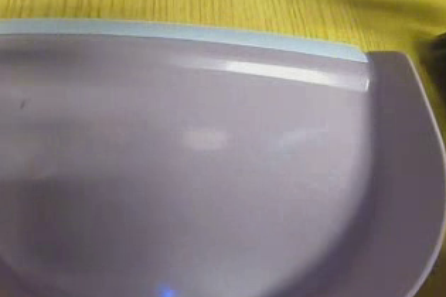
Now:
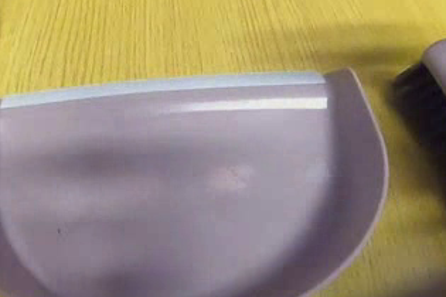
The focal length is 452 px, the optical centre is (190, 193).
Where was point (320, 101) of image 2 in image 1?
moved
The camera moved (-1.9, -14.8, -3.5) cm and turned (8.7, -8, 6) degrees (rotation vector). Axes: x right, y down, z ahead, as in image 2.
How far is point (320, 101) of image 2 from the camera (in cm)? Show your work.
Same point in image 1: it moved, so can't triangulate
Depth ≈ 18.1 cm
